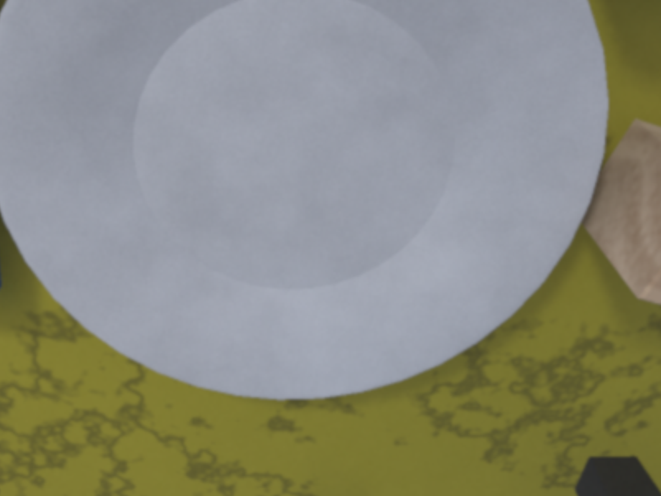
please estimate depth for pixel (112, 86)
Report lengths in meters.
Approximately 0.201 m.
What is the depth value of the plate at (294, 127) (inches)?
8.5 in from the camera.
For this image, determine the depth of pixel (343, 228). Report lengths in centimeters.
It's about 23.9 cm away.
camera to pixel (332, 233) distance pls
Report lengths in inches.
9.5 in.
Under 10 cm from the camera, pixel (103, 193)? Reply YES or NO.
NO
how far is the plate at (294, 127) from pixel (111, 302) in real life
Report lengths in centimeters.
The distance is about 9.2 cm.
